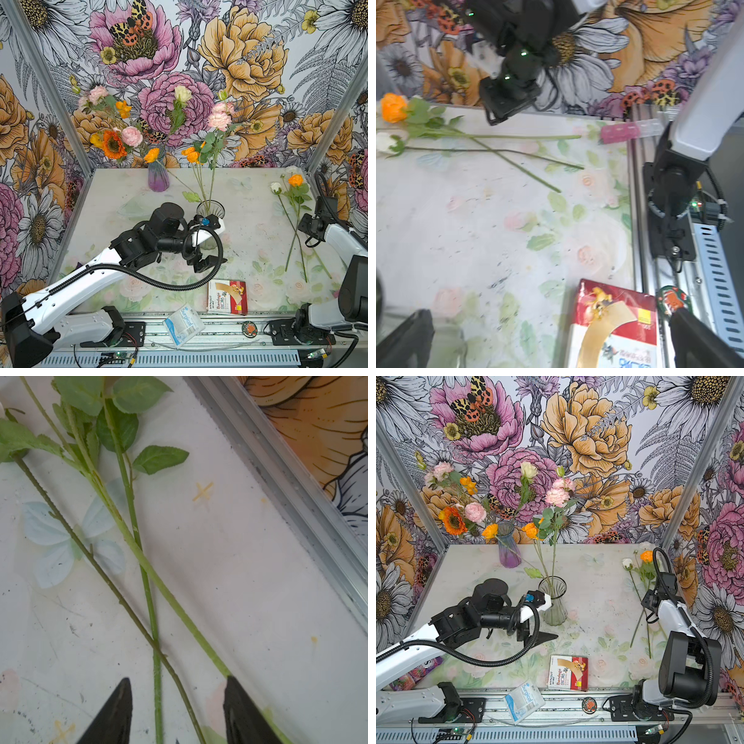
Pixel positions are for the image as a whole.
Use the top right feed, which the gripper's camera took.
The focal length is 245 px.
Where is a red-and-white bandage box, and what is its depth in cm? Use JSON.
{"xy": [612, 348], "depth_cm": 29.8}
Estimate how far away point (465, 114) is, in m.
0.657
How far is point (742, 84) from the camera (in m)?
0.264
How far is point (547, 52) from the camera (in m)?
0.340
